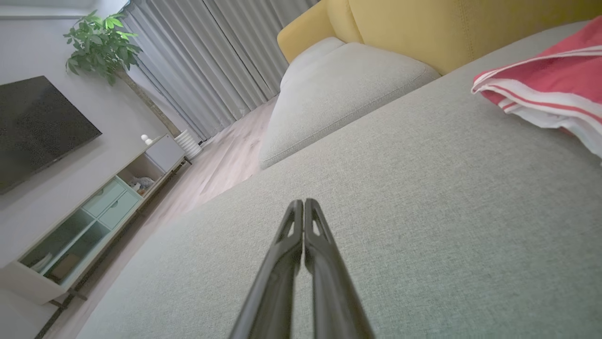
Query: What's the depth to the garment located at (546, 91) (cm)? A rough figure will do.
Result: 19
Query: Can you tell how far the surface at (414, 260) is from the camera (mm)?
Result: 185
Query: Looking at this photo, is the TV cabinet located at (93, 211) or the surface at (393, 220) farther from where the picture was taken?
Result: TV cabinet located at (93, 211)
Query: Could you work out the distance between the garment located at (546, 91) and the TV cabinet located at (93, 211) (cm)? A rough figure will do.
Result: 254
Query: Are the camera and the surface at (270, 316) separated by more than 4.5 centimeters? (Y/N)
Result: Y
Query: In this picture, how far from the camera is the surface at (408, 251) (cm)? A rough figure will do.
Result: 19
